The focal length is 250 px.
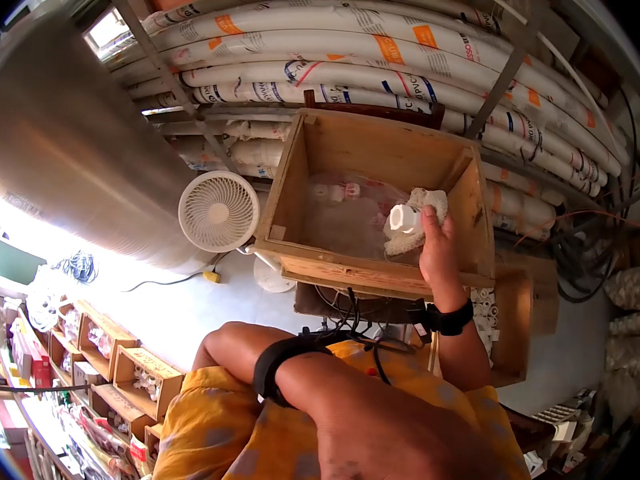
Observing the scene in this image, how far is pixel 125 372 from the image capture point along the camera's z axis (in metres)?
0.958

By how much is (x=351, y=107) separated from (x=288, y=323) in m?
1.095

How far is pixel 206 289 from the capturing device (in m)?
1.330

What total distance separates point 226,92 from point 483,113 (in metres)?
0.829

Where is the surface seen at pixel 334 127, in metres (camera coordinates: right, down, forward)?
(0.032, -0.242, 0.492)

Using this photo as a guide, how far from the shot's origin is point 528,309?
0.606 metres

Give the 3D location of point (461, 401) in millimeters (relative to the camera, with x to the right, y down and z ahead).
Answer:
(162, 183, 201)

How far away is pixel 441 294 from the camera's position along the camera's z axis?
0.311 metres

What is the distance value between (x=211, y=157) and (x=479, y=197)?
123.6 centimetres

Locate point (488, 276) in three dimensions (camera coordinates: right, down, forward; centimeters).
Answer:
(28.5, 6.1, 34.2)

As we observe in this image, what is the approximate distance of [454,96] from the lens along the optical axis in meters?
0.573

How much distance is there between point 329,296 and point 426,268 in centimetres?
58.4

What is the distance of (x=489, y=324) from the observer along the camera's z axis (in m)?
0.755

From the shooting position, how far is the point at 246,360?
19.6 centimetres

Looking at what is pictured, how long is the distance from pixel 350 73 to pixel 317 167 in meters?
0.314

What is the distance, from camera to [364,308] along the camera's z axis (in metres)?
0.842

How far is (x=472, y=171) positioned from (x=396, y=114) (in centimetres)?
29.4

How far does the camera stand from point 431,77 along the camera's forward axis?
0.554 m

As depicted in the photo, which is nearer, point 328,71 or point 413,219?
point 413,219
